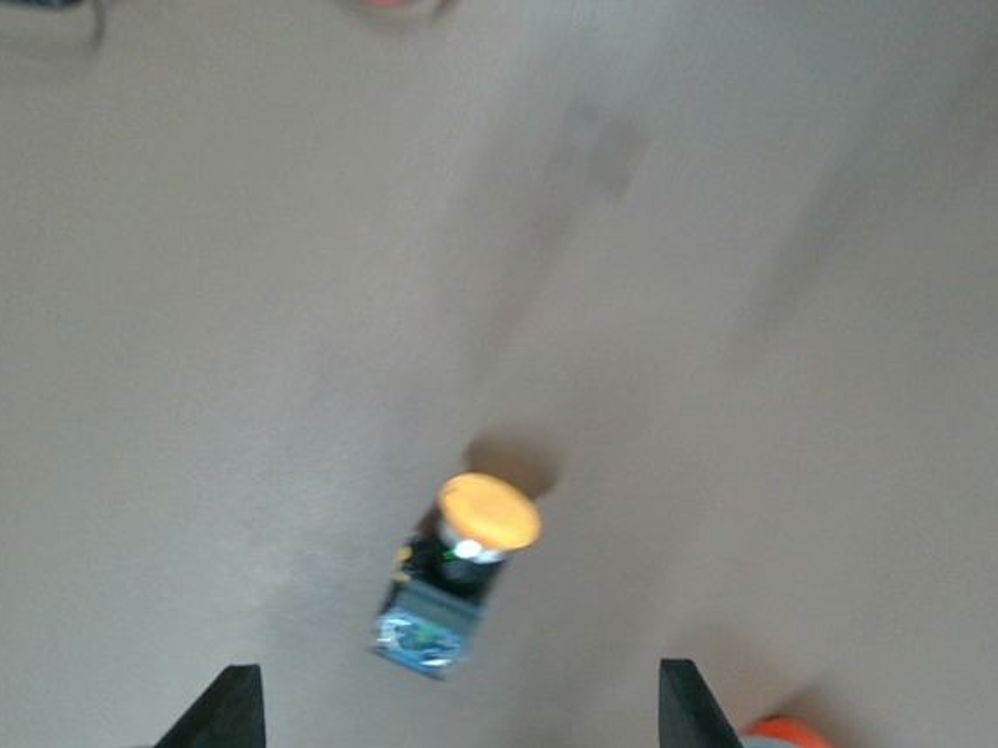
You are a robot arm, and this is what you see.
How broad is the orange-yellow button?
The orange-yellow button measures 0.039 m across.
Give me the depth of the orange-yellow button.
The orange-yellow button is at a depth of 0.247 m.
